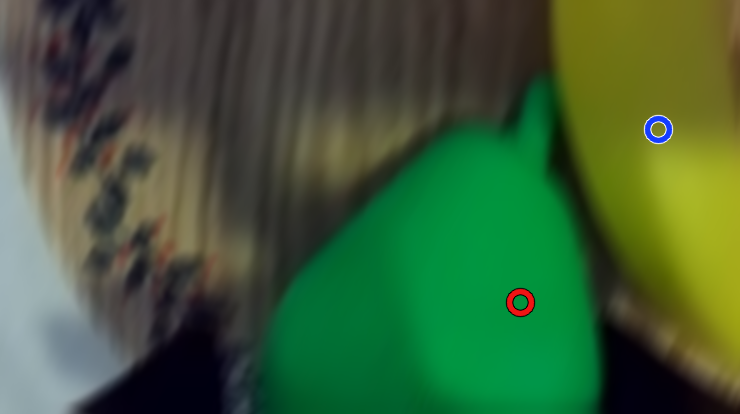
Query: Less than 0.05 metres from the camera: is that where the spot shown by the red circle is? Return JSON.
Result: {"value": false}
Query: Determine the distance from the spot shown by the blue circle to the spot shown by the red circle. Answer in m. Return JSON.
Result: {"value_m": 0.040}
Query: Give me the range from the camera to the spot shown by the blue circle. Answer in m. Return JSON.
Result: {"value_m": 0.101}
